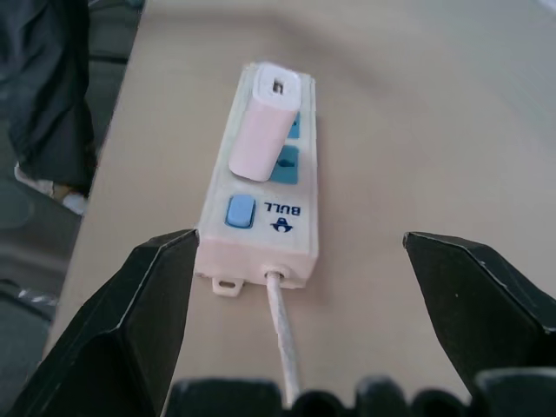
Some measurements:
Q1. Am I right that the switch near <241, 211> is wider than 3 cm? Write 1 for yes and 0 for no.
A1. 0

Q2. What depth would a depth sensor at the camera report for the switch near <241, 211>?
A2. 16.6 cm

